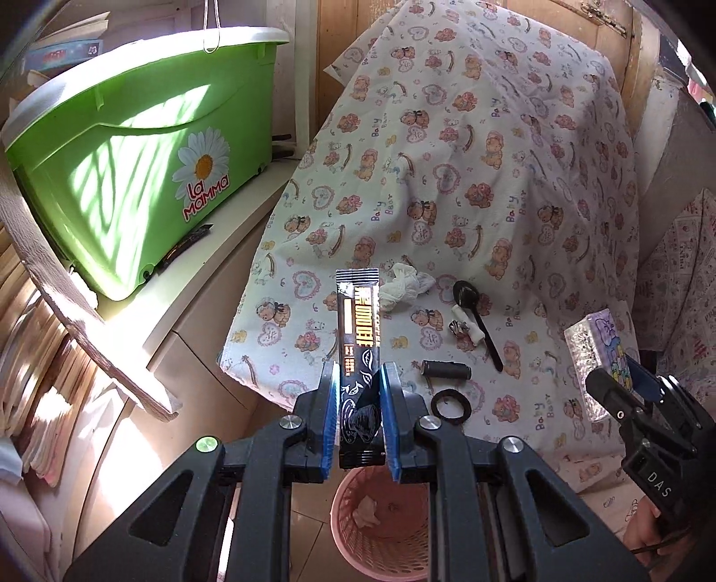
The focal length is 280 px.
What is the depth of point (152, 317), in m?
0.25
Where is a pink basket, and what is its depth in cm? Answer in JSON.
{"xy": [401, 520], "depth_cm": 45.8}
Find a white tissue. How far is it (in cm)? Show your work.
Pixel: (408, 284)
Endpoints: (392, 308), (416, 270)
Apparent size = √((416 - 392)² + (308 - 270)²) = 45 px
Physical size ≈ 5.2 cm
Distance from the camera = focal length × physical size / apparent size = 280 × 5.2 / 45 = 32.4 cm
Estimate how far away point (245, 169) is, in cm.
40.3
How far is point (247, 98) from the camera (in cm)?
31.1
